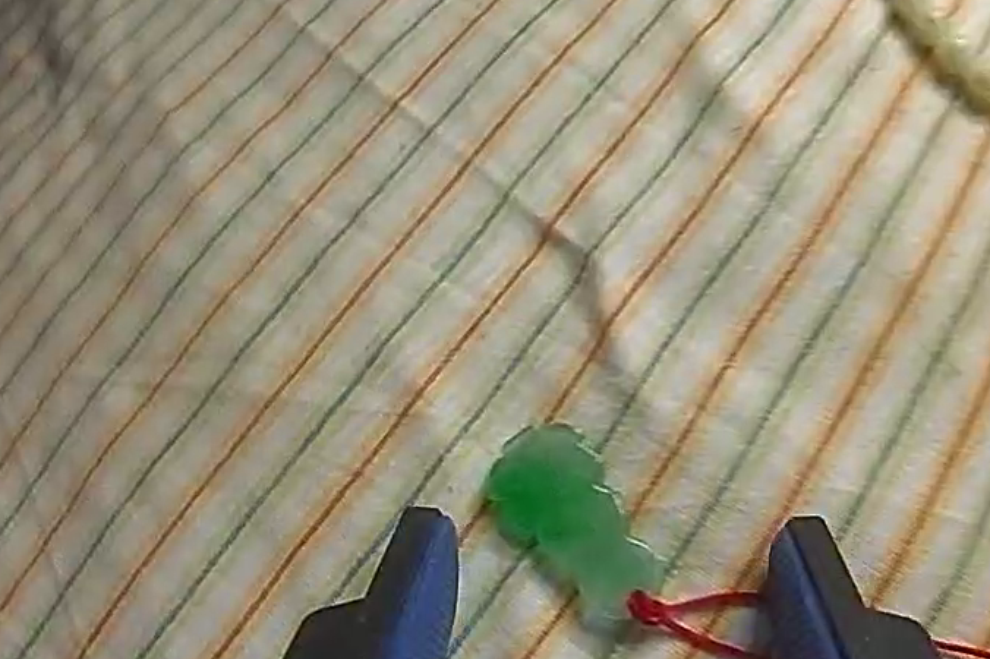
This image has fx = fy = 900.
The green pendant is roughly 1.6cm across.
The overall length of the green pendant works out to 2.9cm.
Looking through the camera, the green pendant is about 12.7cm away.
